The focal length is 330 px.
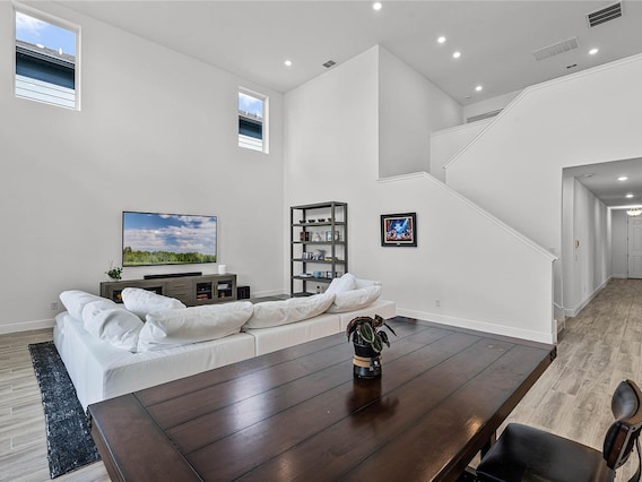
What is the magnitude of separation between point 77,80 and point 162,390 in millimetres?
6017

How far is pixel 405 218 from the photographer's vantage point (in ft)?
18.7

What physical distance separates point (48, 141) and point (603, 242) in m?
12.5

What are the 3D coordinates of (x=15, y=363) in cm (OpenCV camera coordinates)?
(-324, 130, 366)

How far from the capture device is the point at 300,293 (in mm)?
7294

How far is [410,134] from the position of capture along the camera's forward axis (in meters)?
6.93

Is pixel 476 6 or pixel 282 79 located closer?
pixel 476 6

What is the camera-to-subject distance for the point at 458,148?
704 centimetres

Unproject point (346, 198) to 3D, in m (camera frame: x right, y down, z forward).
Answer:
(0.52, -0.86, 6.74)

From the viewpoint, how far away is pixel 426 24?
18.1ft

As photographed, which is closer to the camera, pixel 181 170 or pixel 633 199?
pixel 181 170

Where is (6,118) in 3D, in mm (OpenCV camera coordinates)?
(-4381, -1713, 4805)

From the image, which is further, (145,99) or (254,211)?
(254,211)

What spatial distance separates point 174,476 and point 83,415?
226cm

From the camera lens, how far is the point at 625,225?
35.0ft

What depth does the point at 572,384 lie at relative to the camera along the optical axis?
3.02 meters

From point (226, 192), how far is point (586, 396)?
646 centimetres

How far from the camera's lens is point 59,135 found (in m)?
5.20

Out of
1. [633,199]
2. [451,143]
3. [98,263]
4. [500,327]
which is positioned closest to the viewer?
[500,327]

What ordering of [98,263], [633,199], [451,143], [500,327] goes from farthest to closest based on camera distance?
[633,199]
[451,143]
[98,263]
[500,327]

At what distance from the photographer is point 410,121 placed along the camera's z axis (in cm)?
691

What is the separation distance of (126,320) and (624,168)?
6.35 m

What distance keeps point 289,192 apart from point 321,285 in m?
2.35
